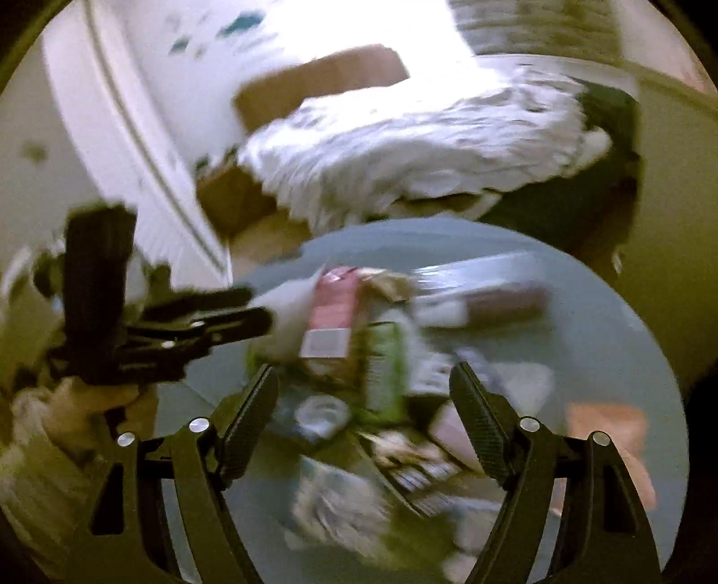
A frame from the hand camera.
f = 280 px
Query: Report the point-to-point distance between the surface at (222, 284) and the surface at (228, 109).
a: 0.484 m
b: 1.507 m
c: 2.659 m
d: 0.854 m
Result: b
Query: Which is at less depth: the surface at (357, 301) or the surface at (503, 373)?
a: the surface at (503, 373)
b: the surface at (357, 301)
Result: a
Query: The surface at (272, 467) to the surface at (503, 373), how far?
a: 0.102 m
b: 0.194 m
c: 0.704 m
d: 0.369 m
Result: b
